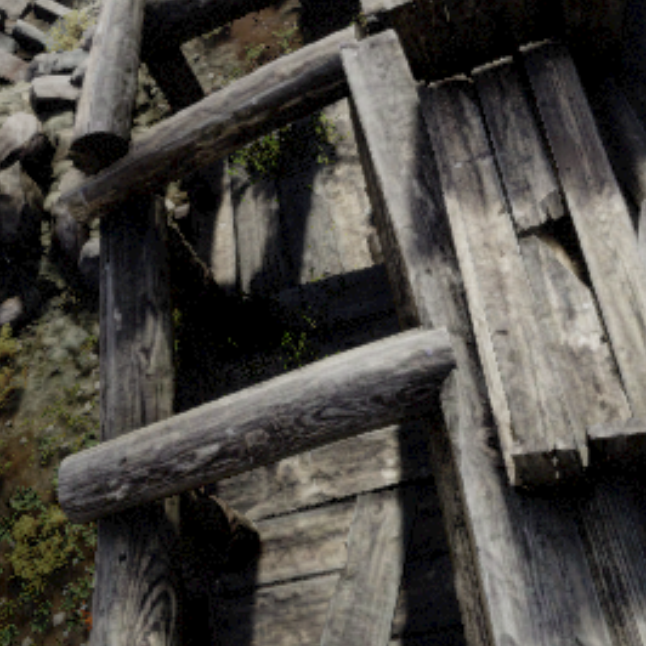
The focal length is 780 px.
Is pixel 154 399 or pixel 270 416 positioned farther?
pixel 154 399

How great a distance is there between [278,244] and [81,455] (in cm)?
400

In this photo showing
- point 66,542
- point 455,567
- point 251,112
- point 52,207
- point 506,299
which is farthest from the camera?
point 52,207

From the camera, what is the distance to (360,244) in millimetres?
7897

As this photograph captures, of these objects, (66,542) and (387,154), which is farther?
(66,542)

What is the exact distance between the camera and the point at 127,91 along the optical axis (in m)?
5.39

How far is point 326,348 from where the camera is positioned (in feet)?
24.1

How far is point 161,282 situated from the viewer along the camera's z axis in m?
5.56

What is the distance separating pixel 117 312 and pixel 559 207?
3030 millimetres

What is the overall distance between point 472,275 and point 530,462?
915 mm

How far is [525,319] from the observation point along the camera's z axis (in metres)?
3.45

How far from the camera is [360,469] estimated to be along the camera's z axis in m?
6.70

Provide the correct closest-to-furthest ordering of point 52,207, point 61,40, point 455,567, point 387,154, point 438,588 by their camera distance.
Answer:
point 455,567 < point 387,154 < point 438,588 < point 52,207 < point 61,40

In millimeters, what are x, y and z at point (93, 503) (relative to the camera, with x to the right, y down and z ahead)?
(-1340, 1028, 4428)

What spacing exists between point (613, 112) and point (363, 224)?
407cm

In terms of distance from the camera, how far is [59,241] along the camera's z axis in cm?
873

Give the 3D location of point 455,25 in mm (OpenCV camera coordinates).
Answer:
(632, -1485, 3869)

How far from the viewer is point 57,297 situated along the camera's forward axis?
8773 mm

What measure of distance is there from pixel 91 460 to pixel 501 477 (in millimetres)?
2330

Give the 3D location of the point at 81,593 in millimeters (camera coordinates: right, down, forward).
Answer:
(-2211, 2413, 6988)

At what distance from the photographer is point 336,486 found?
22.0 ft

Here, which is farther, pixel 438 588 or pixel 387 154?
pixel 438 588

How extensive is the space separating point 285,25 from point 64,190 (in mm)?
5638
